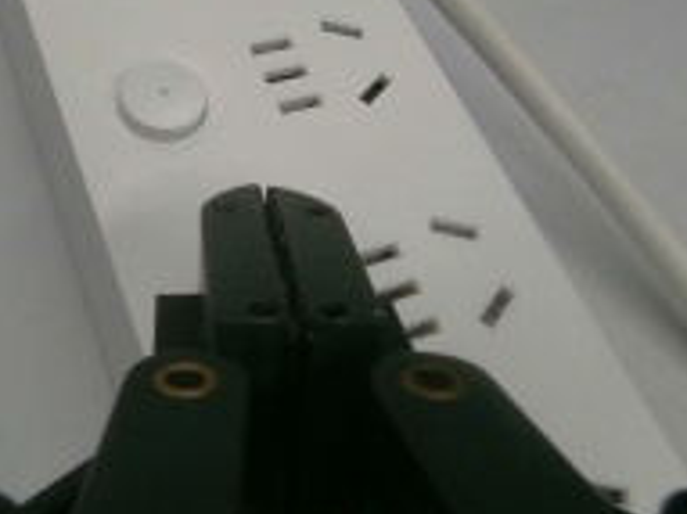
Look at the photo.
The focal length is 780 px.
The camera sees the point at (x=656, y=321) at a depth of 0.170 meters.
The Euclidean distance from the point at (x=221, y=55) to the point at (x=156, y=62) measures 0.012 meters.
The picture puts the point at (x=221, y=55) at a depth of 0.130 meters.
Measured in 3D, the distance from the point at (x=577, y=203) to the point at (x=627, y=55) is 0.049 meters.
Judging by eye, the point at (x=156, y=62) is 0.123 meters from the camera.
